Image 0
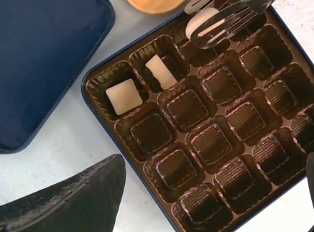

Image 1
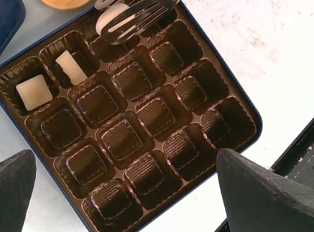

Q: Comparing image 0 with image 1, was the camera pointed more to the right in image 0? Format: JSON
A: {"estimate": "no"}
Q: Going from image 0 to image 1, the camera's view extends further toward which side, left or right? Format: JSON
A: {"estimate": "right"}
